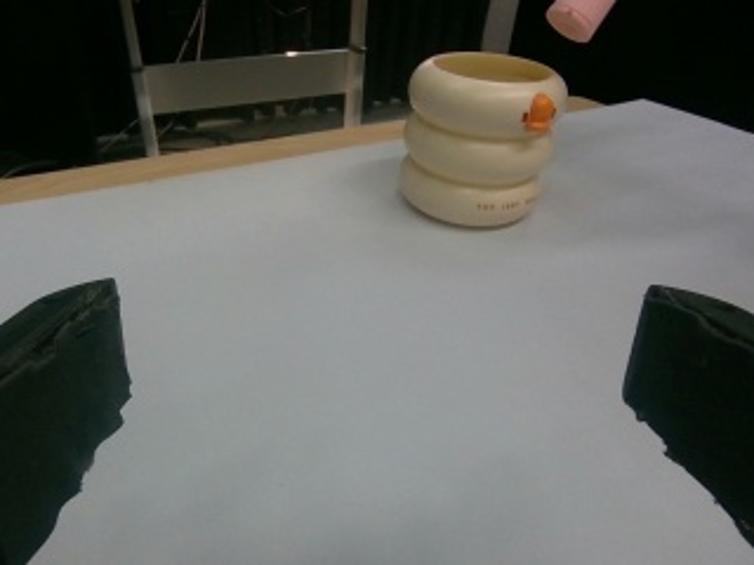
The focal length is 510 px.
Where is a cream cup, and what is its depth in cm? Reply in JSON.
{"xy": [481, 144], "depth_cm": 32.2}
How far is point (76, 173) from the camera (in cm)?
46.1
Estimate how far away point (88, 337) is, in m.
0.077
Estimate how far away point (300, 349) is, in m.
0.258
